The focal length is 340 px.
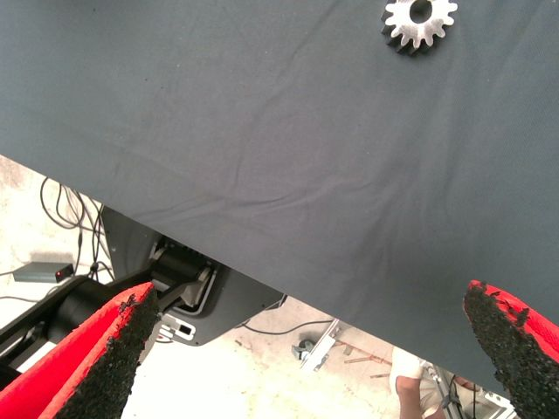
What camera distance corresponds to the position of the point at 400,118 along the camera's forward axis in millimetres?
297

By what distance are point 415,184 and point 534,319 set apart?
0.247 meters

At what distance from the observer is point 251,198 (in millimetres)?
333

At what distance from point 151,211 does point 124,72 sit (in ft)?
0.450

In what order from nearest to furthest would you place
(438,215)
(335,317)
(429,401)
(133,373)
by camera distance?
(133,373) < (438,215) < (335,317) < (429,401)

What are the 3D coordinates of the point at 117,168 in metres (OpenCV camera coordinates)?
(-0.171, -0.037, 0.340)

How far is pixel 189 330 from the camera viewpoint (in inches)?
40.25

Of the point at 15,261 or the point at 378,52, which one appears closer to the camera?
the point at 378,52

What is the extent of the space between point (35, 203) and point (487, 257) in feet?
5.007

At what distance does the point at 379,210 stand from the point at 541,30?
0.621 ft

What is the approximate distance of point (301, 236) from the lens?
33.6 cm

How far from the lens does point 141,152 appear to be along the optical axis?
0.333 meters

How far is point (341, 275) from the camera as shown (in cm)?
34.0

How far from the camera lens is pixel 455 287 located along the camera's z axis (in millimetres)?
328

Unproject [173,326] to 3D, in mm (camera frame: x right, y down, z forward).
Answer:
(-340, 370, 1018)

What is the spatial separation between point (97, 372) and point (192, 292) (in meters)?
0.892

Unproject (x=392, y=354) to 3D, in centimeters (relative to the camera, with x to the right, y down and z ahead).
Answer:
(40.8, 56.9, 126.2)

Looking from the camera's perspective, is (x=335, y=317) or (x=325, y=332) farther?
(x=325, y=332)

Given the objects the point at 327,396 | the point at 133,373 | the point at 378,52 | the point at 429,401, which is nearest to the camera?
the point at 133,373

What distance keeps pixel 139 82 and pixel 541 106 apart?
35.6 centimetres

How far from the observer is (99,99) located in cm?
32.5

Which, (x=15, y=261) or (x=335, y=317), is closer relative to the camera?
(x=335, y=317)

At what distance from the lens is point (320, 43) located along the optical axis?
289 mm
